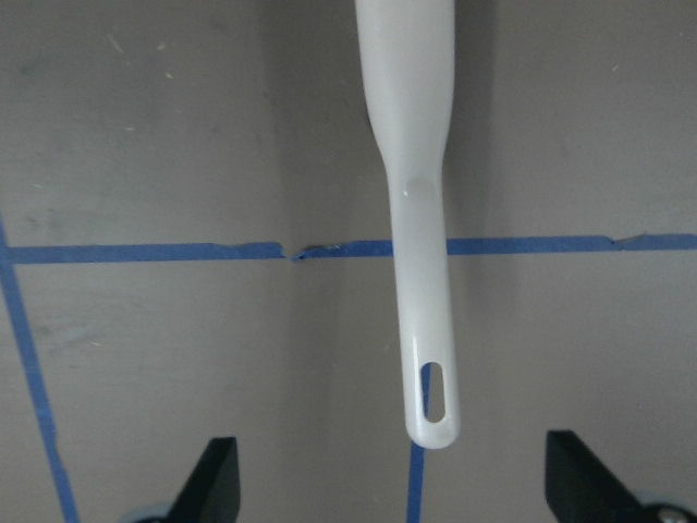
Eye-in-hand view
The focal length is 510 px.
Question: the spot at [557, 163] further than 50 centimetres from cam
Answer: No.

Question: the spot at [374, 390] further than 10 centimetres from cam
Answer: Yes.

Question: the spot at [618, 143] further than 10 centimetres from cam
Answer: Yes.

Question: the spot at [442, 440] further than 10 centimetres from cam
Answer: Yes.

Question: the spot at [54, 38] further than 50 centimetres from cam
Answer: No.

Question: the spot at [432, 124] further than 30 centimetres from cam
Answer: No.

